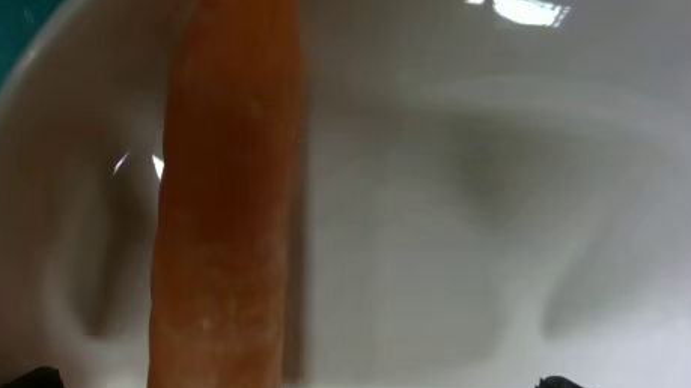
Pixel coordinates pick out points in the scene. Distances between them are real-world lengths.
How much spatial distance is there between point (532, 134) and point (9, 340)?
0.330ft

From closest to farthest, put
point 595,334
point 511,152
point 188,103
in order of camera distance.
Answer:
point 188,103
point 511,152
point 595,334

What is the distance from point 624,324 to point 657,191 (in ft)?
0.114

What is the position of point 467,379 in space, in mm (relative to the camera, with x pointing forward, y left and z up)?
(119, -29, -45)

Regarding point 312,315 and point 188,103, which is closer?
point 188,103

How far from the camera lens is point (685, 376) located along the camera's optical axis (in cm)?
12.4

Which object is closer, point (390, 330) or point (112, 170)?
point (112, 170)

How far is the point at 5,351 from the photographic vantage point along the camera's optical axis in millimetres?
82

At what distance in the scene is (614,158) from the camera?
0.303 feet

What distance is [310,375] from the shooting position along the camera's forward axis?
112 millimetres

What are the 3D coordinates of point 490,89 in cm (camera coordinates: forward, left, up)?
(8.3, -2.3, 1.7)

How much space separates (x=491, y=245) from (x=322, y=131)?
42 mm

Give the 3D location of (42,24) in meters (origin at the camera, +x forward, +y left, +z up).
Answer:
(0.069, 0.044, 0.025)

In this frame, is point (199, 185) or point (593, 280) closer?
point (199, 185)

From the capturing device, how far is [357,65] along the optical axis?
0.257 ft

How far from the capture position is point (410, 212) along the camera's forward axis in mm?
93

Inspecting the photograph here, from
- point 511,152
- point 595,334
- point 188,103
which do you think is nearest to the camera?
point 188,103

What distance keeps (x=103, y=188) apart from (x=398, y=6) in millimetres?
57

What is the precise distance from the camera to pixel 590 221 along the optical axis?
0.099m

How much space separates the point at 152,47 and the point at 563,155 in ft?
0.235

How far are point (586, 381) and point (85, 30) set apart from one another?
131 mm

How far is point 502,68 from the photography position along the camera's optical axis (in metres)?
0.081

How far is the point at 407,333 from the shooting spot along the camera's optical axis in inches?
4.28
